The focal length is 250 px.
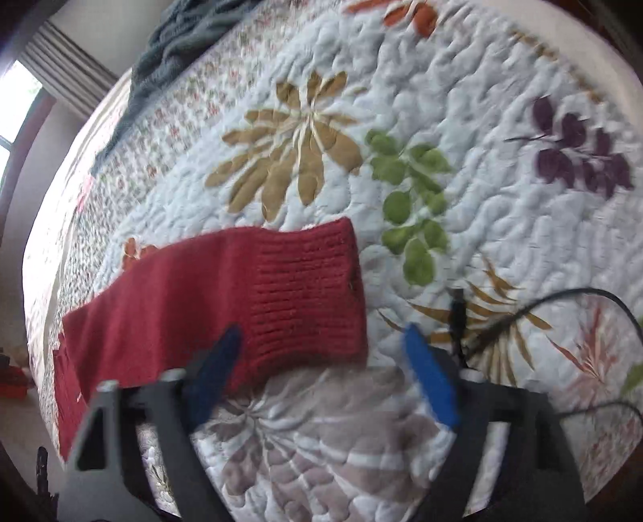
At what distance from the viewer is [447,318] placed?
12.2 cm

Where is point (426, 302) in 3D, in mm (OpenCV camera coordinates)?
(57, 21, 126)

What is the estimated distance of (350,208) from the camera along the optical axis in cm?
13.9

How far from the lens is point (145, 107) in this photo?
0.252 metres

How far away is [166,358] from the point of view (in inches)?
5.39

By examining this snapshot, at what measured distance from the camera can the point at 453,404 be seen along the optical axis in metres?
0.061

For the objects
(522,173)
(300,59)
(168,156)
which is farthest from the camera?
(168,156)

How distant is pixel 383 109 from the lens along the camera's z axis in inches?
5.25

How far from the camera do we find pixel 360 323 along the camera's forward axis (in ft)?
0.407

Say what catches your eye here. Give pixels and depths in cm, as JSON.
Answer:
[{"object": "sweater cuff", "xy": [309, 289], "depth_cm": 12.9}]

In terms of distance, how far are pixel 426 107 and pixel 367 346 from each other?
0.490ft

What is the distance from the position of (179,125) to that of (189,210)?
139 millimetres

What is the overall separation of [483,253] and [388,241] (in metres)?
0.056

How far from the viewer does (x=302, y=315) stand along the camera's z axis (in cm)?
13.1

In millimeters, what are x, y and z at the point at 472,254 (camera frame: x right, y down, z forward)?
(83, -6, 119)

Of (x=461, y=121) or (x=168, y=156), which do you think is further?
(x=168, y=156)

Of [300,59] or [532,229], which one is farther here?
[300,59]

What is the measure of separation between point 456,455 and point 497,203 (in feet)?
0.418
